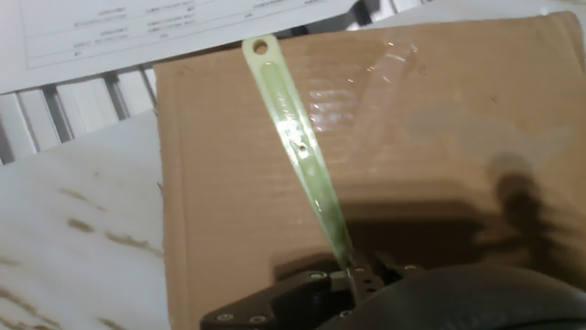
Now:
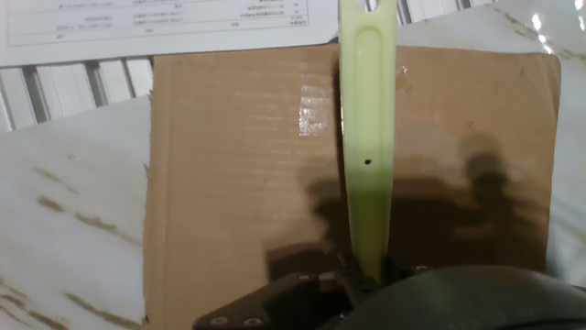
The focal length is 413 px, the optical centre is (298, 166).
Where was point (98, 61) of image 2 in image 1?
[116, 74]
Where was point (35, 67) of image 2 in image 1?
[55, 87]
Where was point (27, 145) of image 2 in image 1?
[52, 166]
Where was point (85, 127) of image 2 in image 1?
[109, 142]
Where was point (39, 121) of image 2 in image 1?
[63, 140]
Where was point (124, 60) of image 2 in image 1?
[142, 69]
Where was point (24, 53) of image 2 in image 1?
[42, 74]
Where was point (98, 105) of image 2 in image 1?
[120, 119]
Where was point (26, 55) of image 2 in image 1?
[44, 75]
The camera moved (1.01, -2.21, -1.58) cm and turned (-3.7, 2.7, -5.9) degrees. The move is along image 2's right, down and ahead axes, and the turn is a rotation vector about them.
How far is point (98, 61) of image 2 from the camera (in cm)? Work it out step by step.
In image 1: (116, 74)
Lens distortion: small
Without the rotation = (116, 74) rotated by (3.7, -2.7, 5.9) degrees = (101, 23)
Shift in y = 23 - 61 = -38 px
Pixels from centre = 23 - 166 = -143 px
Depth = (focal length · move down - pixels from centre · move ahead) / shift = (413 · (-2.21) - (-143) · (-1.58)) / (-38) = (-912.73 - 225.94) / (-38) = -1138.67 / (-38) = 30.0 cm
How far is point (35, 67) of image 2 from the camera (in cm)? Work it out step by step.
In image 1: (55, 87)
Lens distortion: small
Without the rotation = (55, 87) rotated by (3.7, -2.7, 5.9) degrees = (35, 29)
Shift in y = 29 - 67 = -38 px
Pixels from centre = 29 - 166 = -137 px
Depth = (focal length · move down - pixels from centre · move ahead) / shift = (413 · (-2.21) - (-137) · (-1.58)) / (-38) = (-912.73 - 216.46) / (-38) = -1129.19 / (-38) = 29.7 cm
